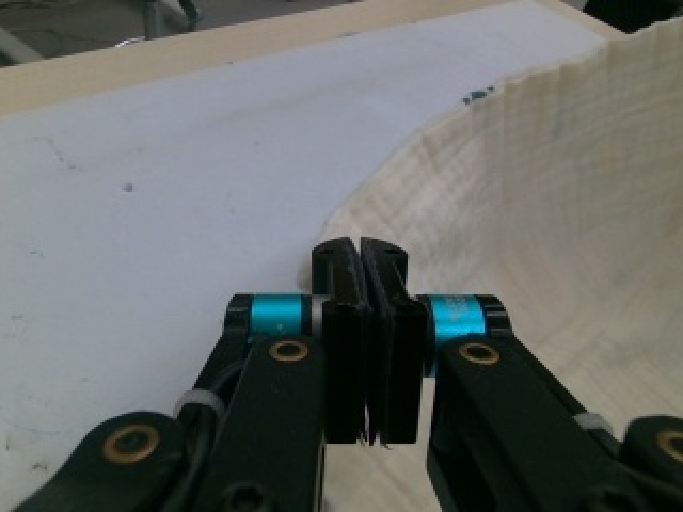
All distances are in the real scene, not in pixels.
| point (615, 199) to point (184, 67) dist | 30 cm |
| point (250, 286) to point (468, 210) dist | 10 cm |
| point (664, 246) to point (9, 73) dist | 43 cm |
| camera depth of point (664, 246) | 27 cm |
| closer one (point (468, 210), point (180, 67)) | point (468, 210) |
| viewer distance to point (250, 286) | 22 cm |
